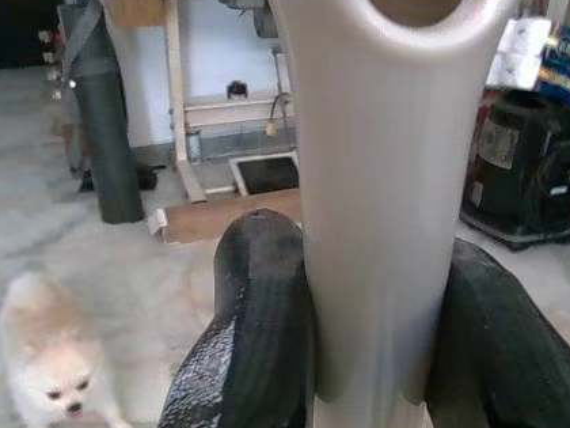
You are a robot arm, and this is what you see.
Quick one: depth of point (390, 378)? Answer in a sentence.
=> In camera coordinates, point (390, 378) has a depth of 3.2 in.
Is the gap between the camera and point (433, 223) smaller than 1.4 in? Yes or no?
=> no
How far into the scene is point (417, 113), counting from the camera? Answer in a sentence.
=> From the viewpoint of this photo, point (417, 113) is 2.4 in away.
What's the camera's distance to point (428, 296)? Answer in a sentence.
=> From where the picture was taken, point (428, 296) is about 2.9 in away.
Are the camera and point (430, 307) separated by more than 1.4 in? Yes or no?
=> yes
Compute the norm of the vector from point (338, 284) to point (390, 378). Answer in a sentence.
=> The straight-line distance between point (338, 284) and point (390, 378) is 0.8 in.
Can you tell how far point (338, 284) is from the camera? Answer in a sentence.
=> Seen from the camera, point (338, 284) lies at a depth of 2.9 in.
